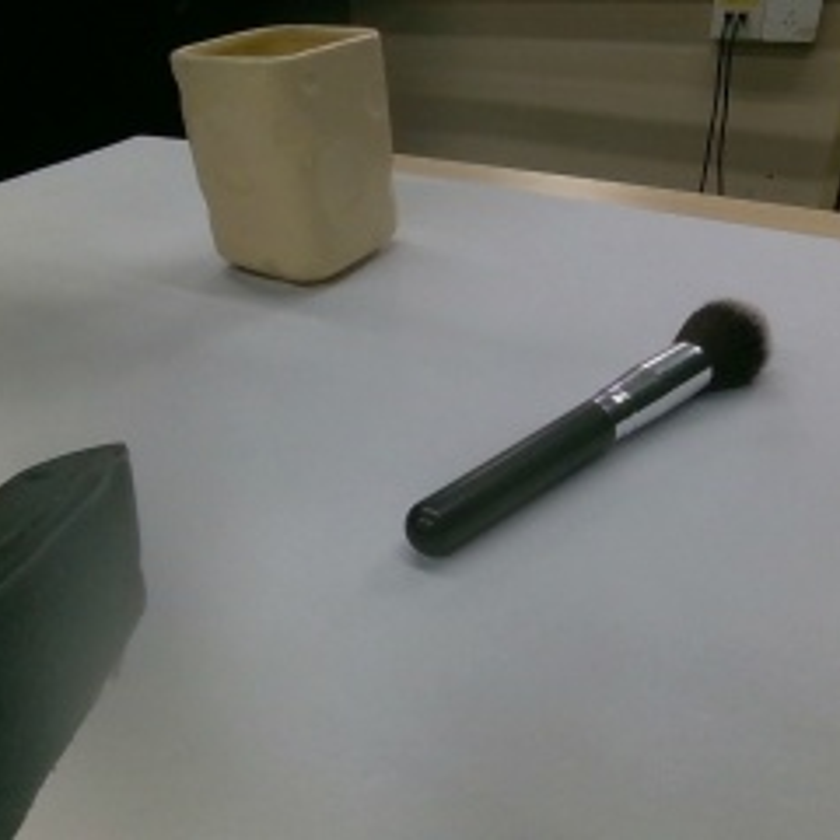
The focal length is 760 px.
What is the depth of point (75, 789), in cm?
17.3
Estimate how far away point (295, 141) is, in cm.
34.1
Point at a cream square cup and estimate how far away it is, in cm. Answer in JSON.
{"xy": [285, 113], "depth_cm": 33.4}
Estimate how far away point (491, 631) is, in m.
0.202
